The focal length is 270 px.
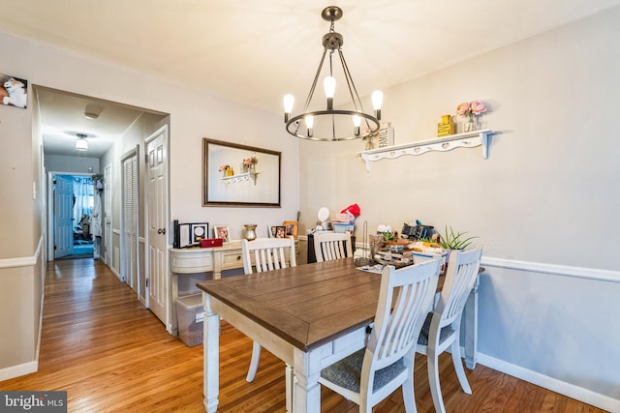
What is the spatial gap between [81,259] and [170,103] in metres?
5.90

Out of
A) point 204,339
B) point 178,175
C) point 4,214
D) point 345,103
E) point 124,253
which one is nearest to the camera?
point 204,339

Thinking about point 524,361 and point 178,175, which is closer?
point 524,361

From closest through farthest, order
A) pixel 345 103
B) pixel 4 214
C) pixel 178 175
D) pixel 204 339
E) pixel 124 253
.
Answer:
pixel 204 339
pixel 4 214
pixel 178 175
pixel 345 103
pixel 124 253

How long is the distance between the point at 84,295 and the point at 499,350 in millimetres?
4934

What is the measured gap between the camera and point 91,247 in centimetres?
805

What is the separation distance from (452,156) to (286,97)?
1.54 meters

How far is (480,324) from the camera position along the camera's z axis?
219 cm

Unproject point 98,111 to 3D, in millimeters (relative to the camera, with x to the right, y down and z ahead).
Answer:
(-2504, -1123, 3207)

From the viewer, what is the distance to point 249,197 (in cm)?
327

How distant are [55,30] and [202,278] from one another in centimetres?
238

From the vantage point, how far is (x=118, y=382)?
1.93 metres

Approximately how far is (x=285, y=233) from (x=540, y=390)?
2610mm

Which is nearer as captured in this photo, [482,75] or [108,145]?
[482,75]

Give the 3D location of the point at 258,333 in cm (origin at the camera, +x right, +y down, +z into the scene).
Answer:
(-24, 58, 123)

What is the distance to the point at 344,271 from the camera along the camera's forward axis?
197cm

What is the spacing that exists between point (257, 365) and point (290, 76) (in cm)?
246

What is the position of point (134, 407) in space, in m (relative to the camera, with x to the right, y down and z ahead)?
(-1.09, 1.25, 1.68)

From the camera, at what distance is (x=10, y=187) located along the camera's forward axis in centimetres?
194

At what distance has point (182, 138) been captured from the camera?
274cm

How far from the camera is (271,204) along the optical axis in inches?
136

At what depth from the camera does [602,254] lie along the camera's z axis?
170 centimetres

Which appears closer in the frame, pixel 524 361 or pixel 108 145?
pixel 524 361
